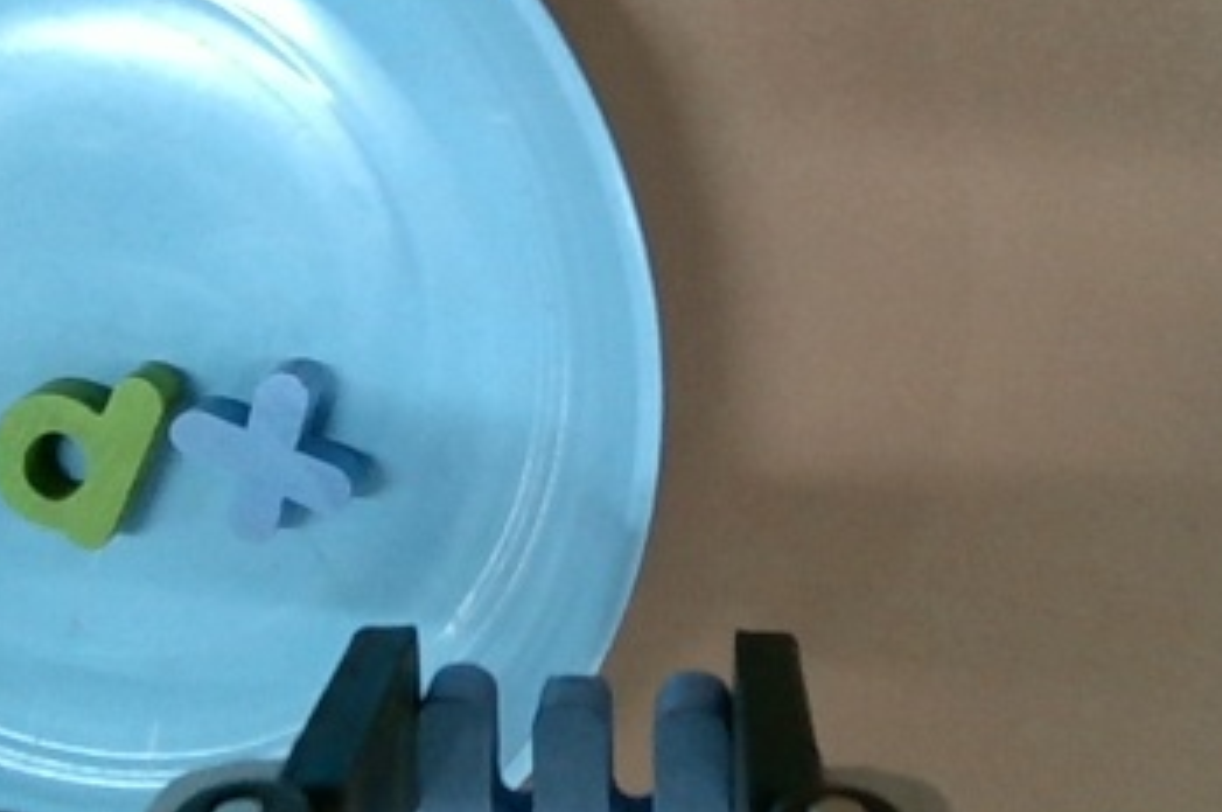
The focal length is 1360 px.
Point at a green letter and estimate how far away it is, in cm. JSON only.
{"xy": [110, 428], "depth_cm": 21.4}
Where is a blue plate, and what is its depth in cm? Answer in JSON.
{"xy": [1, 36], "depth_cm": 21.1}
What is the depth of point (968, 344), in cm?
20.7
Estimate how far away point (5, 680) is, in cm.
23.3
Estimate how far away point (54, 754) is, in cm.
23.2
